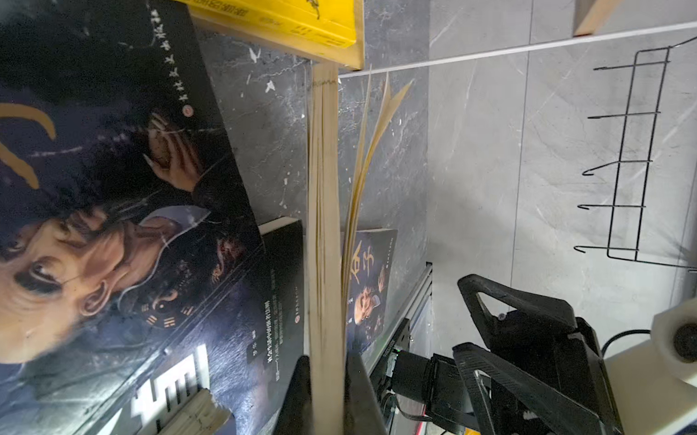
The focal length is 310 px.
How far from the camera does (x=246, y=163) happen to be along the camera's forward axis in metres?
0.216

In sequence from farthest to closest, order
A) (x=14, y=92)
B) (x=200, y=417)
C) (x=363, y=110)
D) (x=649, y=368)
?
(x=363, y=110), (x=649, y=368), (x=200, y=417), (x=14, y=92)

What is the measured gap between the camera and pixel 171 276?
143 millimetres

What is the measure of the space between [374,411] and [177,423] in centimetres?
14.5

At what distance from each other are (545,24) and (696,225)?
414mm

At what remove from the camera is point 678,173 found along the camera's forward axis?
1.809ft

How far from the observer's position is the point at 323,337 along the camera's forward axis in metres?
0.081

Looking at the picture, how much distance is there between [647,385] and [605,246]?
0.548 m

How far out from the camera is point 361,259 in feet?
1.256

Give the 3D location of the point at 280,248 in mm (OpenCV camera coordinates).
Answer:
(-53, 22, 234)

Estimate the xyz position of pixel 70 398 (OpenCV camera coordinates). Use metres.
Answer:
(-0.105, 0.064, 0.113)

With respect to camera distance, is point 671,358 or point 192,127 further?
point 671,358

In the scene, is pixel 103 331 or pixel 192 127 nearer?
pixel 103 331

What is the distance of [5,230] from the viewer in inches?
3.65

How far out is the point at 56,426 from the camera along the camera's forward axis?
0.359 feet

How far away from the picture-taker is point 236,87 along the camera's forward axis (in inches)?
7.92

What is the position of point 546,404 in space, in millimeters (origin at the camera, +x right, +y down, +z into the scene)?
(105, 93, 176)

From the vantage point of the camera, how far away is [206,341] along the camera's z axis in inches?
7.28

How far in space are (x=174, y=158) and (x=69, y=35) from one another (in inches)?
2.13

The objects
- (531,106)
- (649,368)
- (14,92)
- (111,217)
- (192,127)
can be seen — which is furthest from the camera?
(531,106)

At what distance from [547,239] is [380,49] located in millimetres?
520

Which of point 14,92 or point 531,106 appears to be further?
point 531,106

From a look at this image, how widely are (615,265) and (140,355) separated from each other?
2.547 feet
